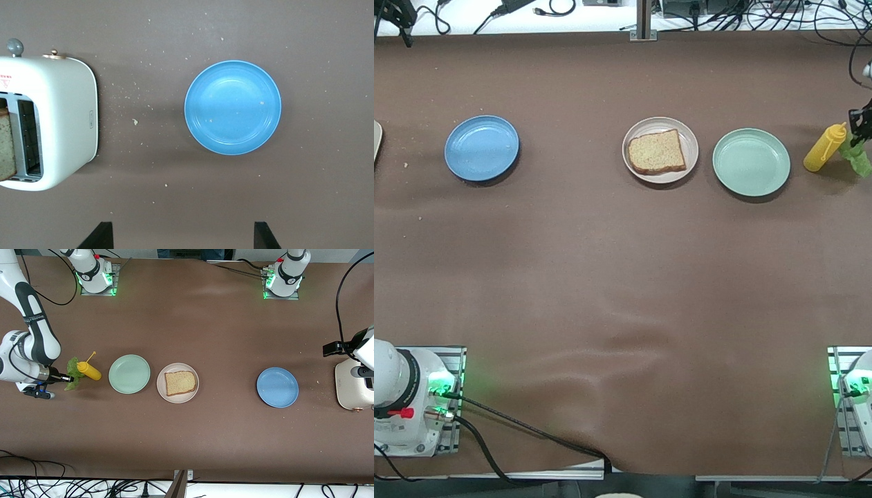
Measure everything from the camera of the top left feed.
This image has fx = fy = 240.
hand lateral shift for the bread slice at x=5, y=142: Left: 11.7 in
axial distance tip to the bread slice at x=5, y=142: 8.5 in
